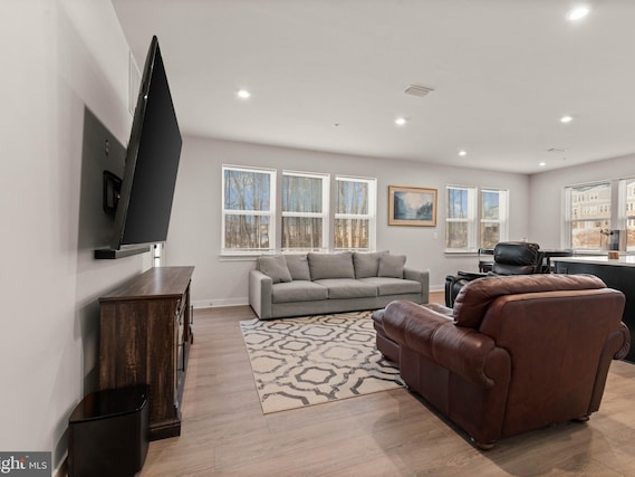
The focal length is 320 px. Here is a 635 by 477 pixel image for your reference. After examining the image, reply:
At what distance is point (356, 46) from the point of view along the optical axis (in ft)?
8.06

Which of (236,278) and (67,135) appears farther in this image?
(236,278)

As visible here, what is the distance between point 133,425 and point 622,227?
293 inches

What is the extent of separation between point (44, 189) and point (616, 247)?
21.4 ft

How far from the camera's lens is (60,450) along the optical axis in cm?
152

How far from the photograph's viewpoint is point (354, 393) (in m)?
2.28

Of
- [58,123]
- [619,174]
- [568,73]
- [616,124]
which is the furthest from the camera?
[619,174]

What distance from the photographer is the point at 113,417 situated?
1480 mm

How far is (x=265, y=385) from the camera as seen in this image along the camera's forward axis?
2.40 m

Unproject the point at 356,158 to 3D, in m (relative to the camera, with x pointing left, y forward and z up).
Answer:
(-0.71, 5.76, 1.44)

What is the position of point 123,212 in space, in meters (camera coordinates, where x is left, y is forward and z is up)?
(0.95, 1.64, 0.13)

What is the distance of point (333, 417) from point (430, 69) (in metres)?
2.83

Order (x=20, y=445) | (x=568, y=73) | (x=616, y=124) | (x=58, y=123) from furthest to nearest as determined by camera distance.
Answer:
(x=616, y=124) → (x=568, y=73) → (x=58, y=123) → (x=20, y=445)

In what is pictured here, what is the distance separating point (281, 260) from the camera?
4766 mm

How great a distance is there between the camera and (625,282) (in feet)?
9.49

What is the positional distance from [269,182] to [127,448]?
4248mm

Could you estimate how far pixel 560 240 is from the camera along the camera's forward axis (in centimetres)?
645

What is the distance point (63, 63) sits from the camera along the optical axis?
1.53m

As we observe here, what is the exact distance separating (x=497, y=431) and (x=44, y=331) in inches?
84.1

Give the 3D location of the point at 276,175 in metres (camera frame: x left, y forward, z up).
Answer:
(0.66, 5.27, 1.01)

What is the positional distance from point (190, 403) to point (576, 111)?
478cm

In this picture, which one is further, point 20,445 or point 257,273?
point 257,273
